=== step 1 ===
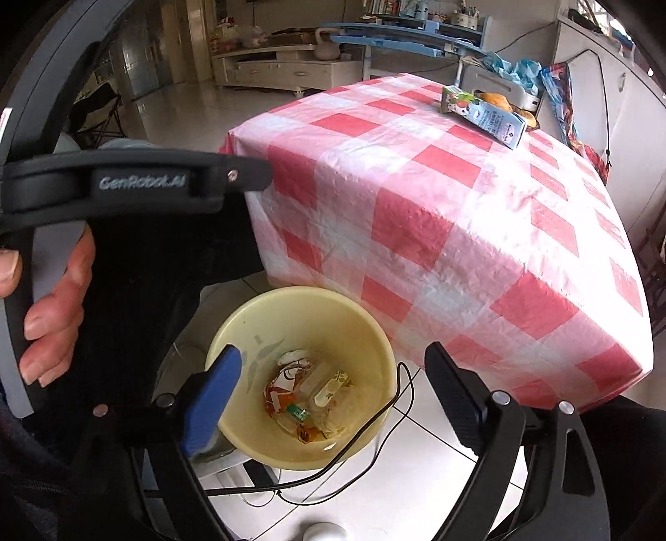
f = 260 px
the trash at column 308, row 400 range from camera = 0.42 m
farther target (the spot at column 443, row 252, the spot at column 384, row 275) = the spot at column 384, row 275
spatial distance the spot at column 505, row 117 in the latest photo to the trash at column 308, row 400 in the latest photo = 0.54 m
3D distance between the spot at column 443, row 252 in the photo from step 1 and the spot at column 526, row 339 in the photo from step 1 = 0.11 m
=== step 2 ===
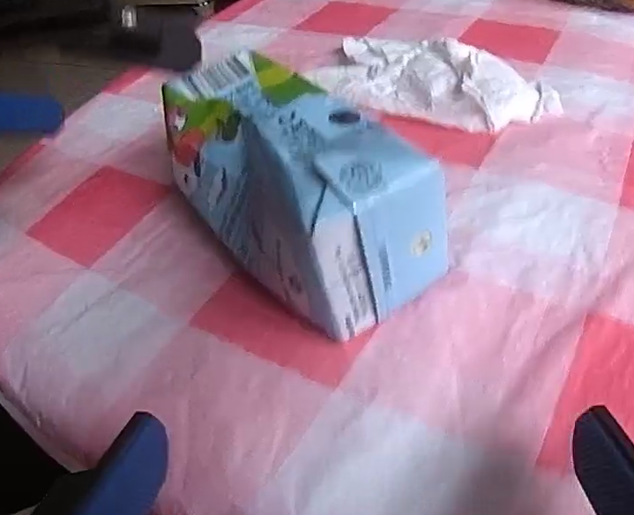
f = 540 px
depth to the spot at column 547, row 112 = 0.23 m
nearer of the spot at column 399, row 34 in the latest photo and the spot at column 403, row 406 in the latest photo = the spot at column 403, row 406 in the latest photo
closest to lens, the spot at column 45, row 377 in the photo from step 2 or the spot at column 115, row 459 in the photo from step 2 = the spot at column 115, row 459 in the photo from step 2
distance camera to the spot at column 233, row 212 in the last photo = 0.18 m
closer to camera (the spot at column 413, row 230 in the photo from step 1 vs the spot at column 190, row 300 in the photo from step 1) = the spot at column 413, row 230 in the photo from step 1
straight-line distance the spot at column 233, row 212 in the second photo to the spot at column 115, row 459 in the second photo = 0.10 m
